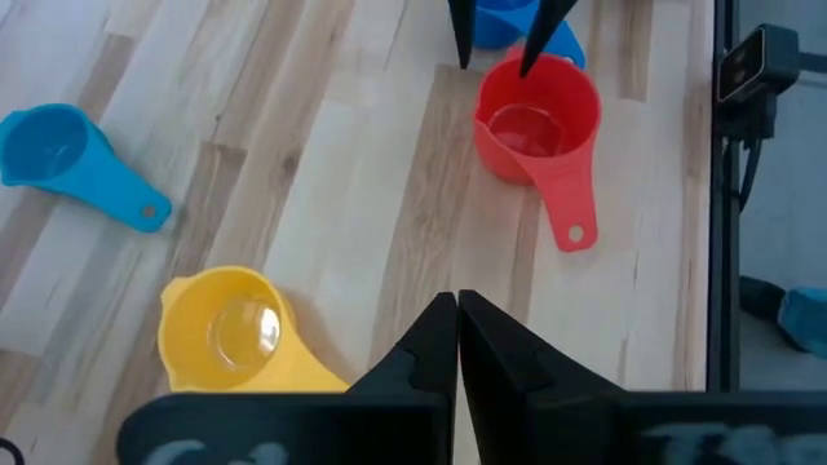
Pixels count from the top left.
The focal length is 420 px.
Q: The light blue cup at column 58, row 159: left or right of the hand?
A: In this image, the light blue cup at column 58, row 159 sits on the gripper's left.
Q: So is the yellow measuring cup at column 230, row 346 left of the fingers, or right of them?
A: To line up with the yellow measuring cup at column 230, row 346, the gripper must shift left.
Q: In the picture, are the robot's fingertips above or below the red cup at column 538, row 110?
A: The robot's fingertips appear below the red cup at column 538, row 110 in the picture.
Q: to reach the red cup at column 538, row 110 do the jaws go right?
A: Yep.
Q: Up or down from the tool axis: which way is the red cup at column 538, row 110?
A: To aim directly at the red cup at column 538, row 110, the end effector must shift, in its own frame, up.
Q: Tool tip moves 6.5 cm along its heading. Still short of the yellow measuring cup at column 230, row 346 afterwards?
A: Yep.
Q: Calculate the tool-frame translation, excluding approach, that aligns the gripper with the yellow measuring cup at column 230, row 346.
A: To line the gripper up with the yellow measuring cup at column 230, row 346 in its own frame, it should move 14.1 cm left and 11.6 cm down.
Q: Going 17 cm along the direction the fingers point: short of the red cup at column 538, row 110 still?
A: Yep.
